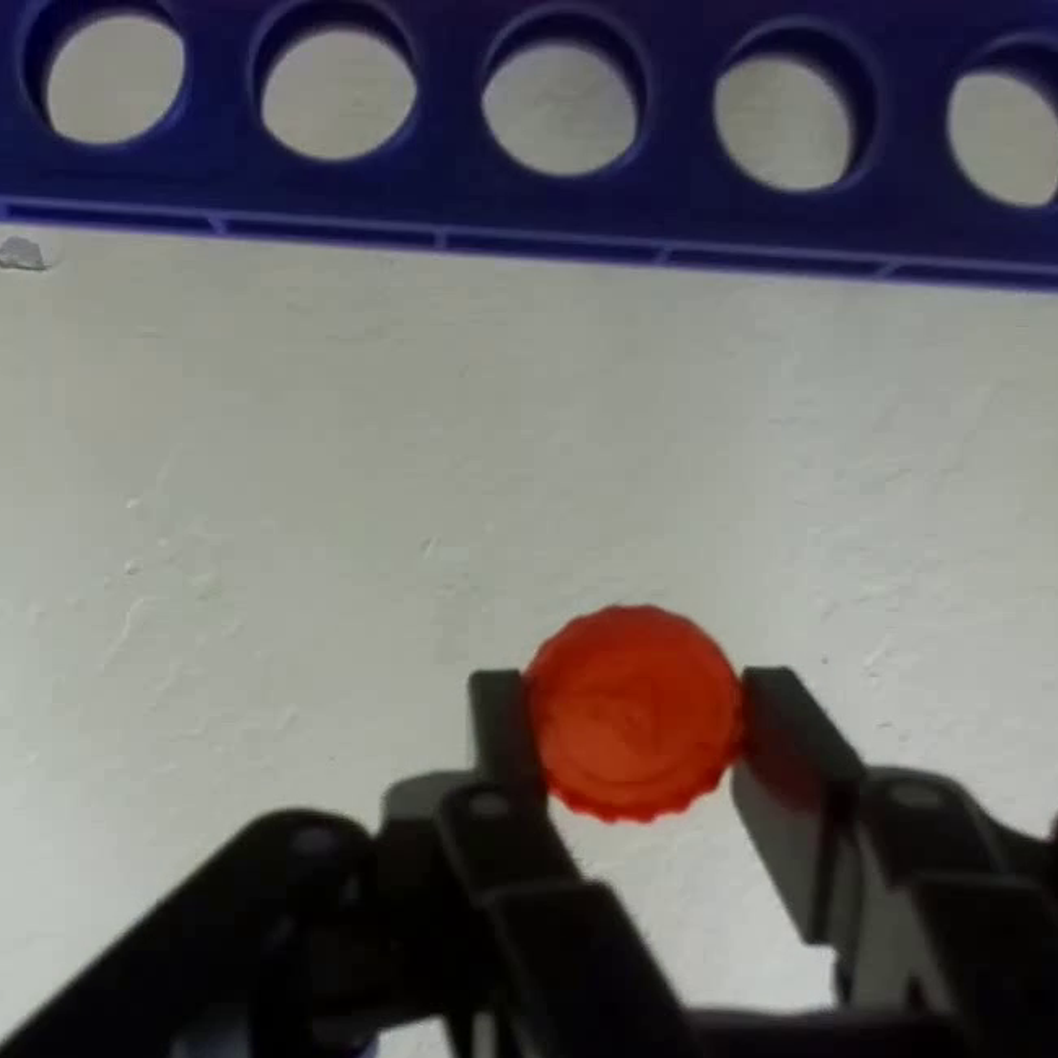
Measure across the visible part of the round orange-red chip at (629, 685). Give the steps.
Real size ≈ 2.8 cm
Edges: (611, 607), (661, 813)
Size in pixels = √((661 − 611)² + (813 − 607)²) = 212 px
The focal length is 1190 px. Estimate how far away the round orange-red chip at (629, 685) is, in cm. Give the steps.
Depth = focal length × real size ÷ size in pixels = 1190 × 2.8 ÷ 212 = 15.7 cm
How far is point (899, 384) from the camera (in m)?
0.357
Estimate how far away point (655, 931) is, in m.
0.360
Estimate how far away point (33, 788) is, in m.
0.329
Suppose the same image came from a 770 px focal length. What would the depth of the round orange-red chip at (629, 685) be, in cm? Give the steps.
Depth = focal length × real size ÷ size in pixels = 770 × 2.8 ÷ 212 = 10.2 cm
